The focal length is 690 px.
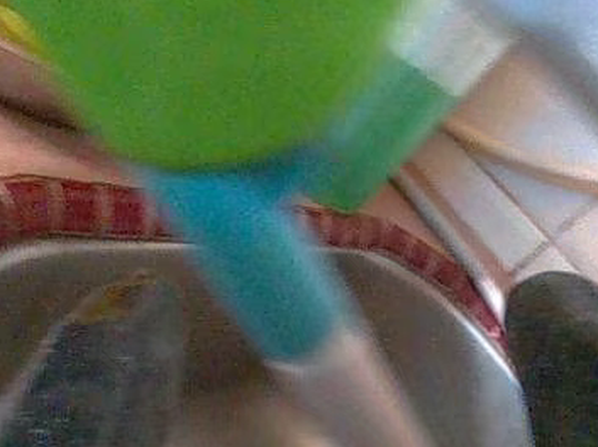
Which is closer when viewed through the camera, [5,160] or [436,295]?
[5,160]

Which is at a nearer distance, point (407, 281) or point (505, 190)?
point (407, 281)

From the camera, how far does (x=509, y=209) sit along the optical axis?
1.559 feet

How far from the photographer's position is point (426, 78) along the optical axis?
0.32m

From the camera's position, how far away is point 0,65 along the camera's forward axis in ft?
0.72

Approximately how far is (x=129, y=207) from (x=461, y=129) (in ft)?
1.02

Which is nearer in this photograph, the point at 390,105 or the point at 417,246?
the point at 390,105

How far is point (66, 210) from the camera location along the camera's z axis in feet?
0.73

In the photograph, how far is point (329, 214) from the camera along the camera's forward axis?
13.93 inches

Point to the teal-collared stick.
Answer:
(256, 273)

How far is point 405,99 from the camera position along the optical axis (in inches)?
12.88

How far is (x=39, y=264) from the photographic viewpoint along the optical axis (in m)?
0.22

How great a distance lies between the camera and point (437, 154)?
0.51 metres

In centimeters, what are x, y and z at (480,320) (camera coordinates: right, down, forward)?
(10.6, 5.7, 39.7)

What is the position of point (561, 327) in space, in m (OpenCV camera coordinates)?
(0.033, 0.013, 0.084)

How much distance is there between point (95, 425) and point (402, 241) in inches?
13.83

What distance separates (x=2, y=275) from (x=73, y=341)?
141 millimetres

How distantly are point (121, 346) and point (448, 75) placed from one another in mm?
275
